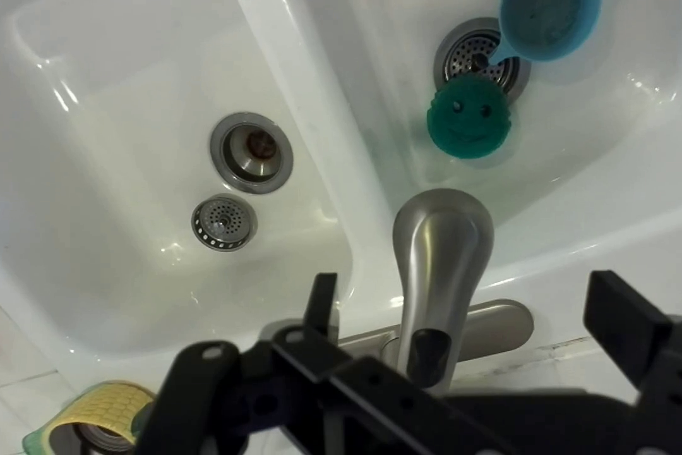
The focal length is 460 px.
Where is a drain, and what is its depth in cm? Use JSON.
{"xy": [251, 149], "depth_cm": 62.8}
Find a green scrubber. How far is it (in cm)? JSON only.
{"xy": [466, 114], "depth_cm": 54.7}
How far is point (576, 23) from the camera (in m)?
0.487
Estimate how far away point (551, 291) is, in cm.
45.0
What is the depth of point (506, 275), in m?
0.451
